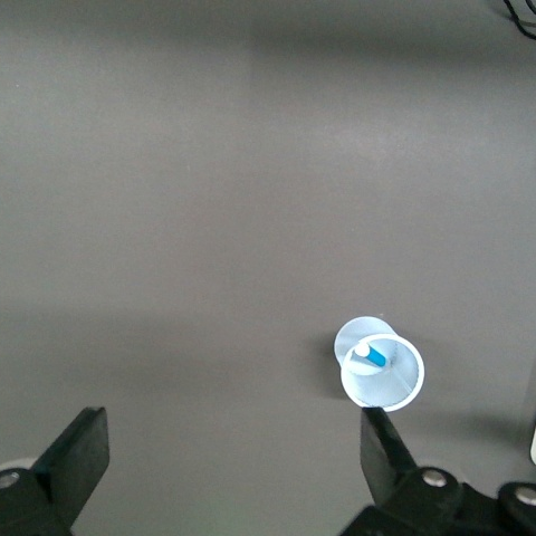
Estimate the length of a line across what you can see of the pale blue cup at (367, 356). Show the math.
Physical span ≈ 12.6 cm
Opposite edges: (340, 329), (411, 401)
Apparent span = √((411 - 340)² + (401 - 329)²) = 101 px
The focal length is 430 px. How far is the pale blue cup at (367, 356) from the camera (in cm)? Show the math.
Depth = focal length × physical span / apparent span = 430 × 12.6 / 101 = 53.6 cm
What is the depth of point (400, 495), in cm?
10.0
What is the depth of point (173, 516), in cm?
62.7
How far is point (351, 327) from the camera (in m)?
0.56
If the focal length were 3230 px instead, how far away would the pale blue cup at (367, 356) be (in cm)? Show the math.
Depth = focal length × physical span / apparent span = 3230 × 12.6 / 101 = 403.0 cm
